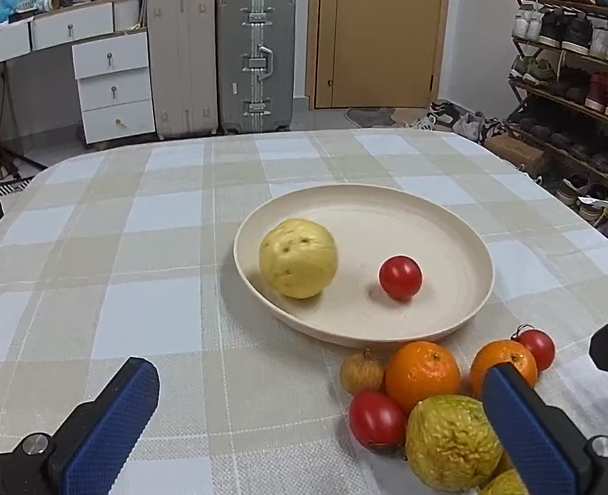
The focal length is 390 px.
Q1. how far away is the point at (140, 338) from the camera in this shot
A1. About 28.2 cm

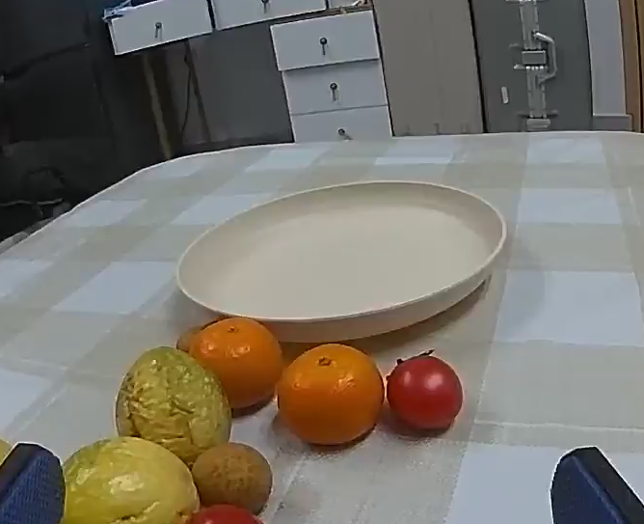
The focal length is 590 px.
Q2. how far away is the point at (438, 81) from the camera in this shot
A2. About 189.0 cm

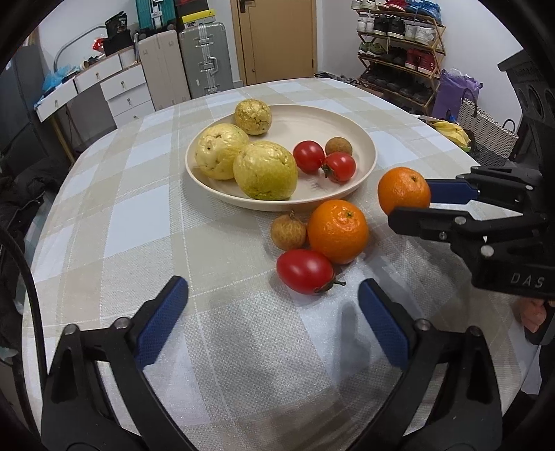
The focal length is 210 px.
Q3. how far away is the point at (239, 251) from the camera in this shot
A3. About 18.4 cm

